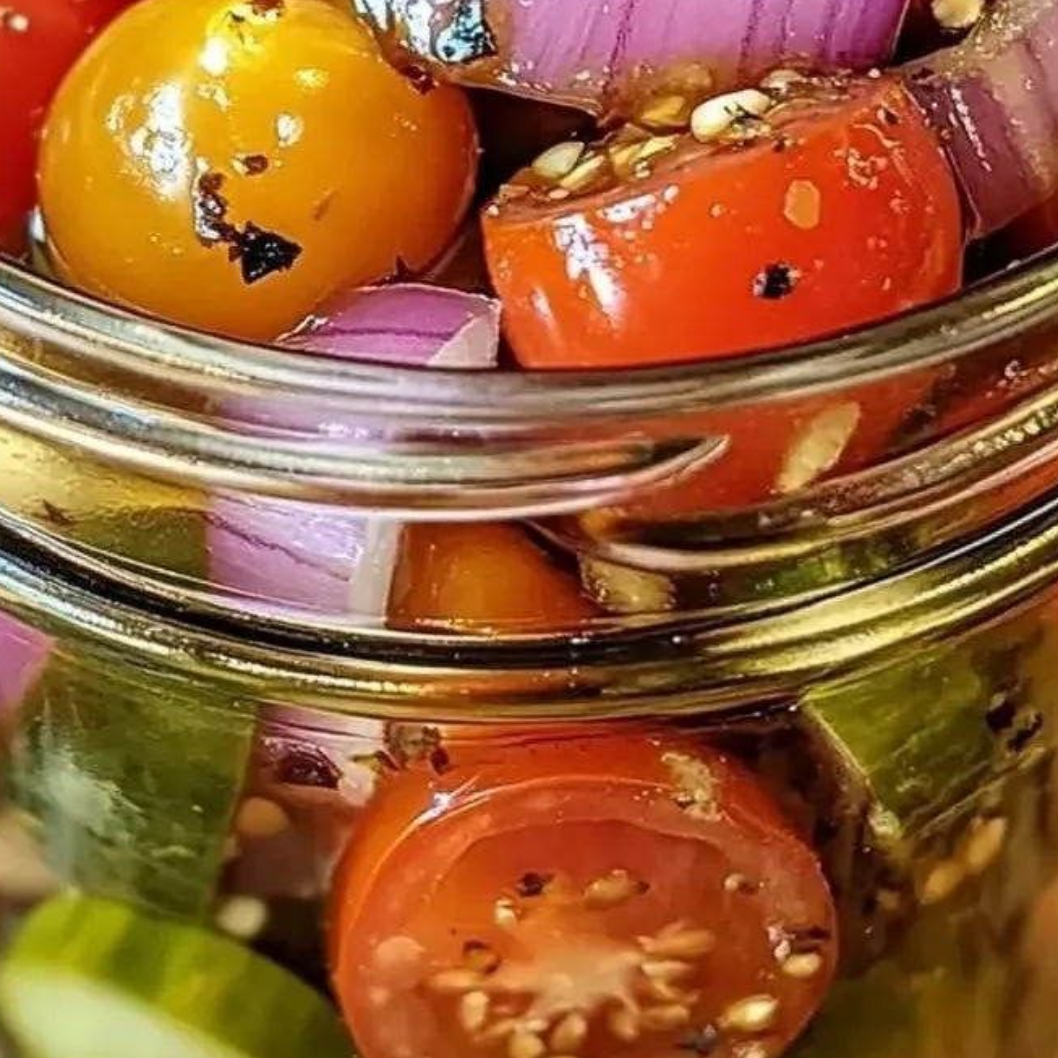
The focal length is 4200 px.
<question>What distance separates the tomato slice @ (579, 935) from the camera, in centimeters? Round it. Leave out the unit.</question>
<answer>22</answer>
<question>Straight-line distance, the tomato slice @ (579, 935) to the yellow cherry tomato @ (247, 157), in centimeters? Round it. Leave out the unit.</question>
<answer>4</answer>
